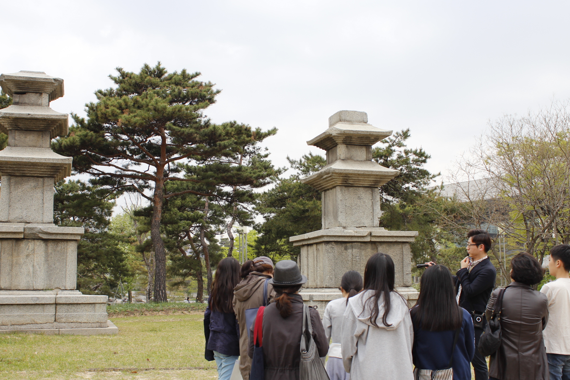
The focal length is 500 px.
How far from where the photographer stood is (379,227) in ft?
29.1

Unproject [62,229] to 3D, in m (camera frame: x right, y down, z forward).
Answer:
(-4.21, 0.75, 9.25)

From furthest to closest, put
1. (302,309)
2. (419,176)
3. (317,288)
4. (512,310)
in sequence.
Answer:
(419,176)
(317,288)
(512,310)
(302,309)

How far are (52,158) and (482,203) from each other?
1387cm

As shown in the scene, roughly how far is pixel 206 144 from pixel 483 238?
1705cm

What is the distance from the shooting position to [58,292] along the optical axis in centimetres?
910

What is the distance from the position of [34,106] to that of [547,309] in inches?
378

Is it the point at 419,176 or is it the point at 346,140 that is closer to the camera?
the point at 346,140

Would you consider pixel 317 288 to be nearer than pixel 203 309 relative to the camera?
Yes

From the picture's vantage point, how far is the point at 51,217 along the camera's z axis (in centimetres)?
968

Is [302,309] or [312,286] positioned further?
[312,286]

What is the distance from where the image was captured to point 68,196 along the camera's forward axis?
2201cm

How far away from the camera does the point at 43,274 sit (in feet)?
29.7

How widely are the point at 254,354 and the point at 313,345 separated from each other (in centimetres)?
36

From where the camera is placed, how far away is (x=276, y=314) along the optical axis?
3.06 metres

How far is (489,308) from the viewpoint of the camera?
3.73 m

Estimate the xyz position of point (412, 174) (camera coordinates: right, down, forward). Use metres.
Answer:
(6.54, -0.81, 25.80)

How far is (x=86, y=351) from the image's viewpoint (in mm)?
7120

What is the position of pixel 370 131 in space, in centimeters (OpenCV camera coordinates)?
(149, -102, 875)

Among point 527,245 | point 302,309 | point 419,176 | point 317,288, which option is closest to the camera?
point 302,309

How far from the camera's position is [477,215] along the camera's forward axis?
56.1 ft

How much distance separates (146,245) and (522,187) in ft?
72.8

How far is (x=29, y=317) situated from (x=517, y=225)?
16.2m
